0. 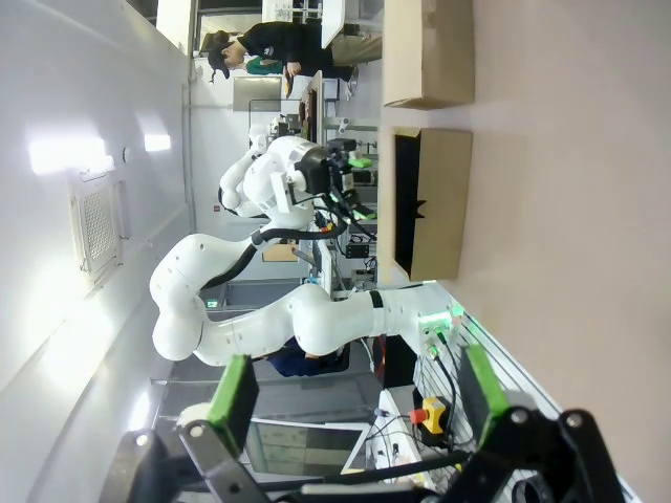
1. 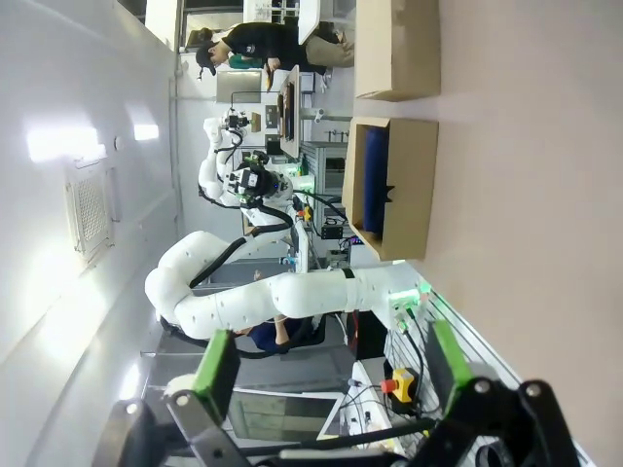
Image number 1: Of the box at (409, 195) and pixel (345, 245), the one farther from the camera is pixel (345, 245).
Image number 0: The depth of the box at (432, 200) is 55 cm.
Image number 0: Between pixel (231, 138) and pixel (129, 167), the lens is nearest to pixel (129, 167).
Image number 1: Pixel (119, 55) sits 279 cm from the camera.
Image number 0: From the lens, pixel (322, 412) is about 348 cm away.
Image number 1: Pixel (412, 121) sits 51 cm from the camera.
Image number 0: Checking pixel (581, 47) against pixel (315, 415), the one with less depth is pixel (581, 47).
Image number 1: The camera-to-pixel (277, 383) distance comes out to 345 cm.
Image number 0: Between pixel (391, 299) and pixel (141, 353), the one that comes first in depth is pixel (391, 299).
